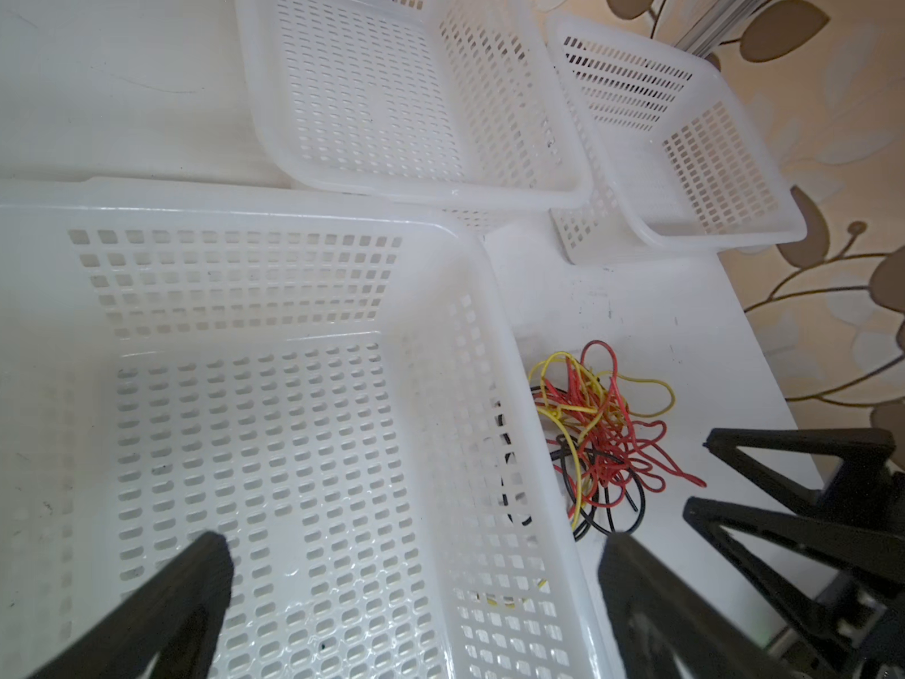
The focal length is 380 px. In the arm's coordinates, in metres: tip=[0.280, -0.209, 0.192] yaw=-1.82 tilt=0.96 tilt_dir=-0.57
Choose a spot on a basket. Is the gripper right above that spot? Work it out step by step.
Basket: pixel (408, 100)
Where the gripper would land: (299, 536)
Gap right in the image ≈ 0.064 m
Gap up in the image ≈ 0.394 m
Image right, in the arm's axes = (cos(yaw), sin(yaw)) = (cos(-1.82), sin(-1.82)) = (-0.247, -0.969)
Image up, in the arm's axes = (-sin(yaw), cos(yaw)) = (0.969, -0.247)
Move = gap right × image right + gap up × image up = 0.064 × (-0.247, -0.969) + 0.394 × (0.969, -0.247) = (0.366, -0.159) m
Target = tip + move = (0.280, -0.209) + (0.366, -0.159) = (0.646, -0.368) m
Length of the move = √(0.366² + (-0.159)²) = 0.399 m
Lined up (within 0.02 m)? 0.399 ≥ 0.02, so no
